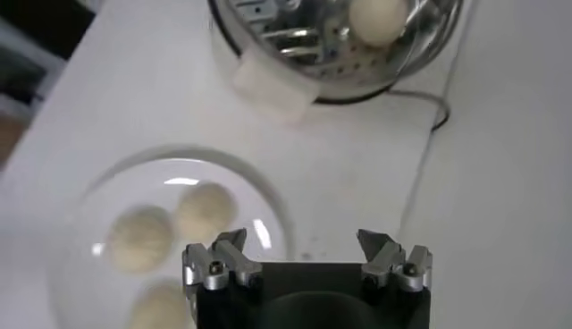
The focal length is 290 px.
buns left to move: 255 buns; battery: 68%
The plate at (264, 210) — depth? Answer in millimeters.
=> 438 millimeters.
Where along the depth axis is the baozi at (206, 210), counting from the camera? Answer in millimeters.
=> 427 millimeters, roughly.
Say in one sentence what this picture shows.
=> A gripper is held over a white table with a plate of round, pale buns or dough balls and a metal steamer holding another one.
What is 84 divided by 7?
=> 12
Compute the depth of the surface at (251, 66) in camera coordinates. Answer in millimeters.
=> Close to 376 millimeters.
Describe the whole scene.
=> A white tabletop is seen from above, with a white plate of round, pale bun-like items at the lower left and a shiny metal steamer with one similar item at the top. A dark gripper with two metallic fingers reaches in from the bottom edge. The right side of the table is mostly empty, and a thin cord lies near the steamer.
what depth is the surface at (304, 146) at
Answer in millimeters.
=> 475 millimeters, roughly.
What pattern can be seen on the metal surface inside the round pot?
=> It is perforated with small holes and slots.
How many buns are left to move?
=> 255 buns
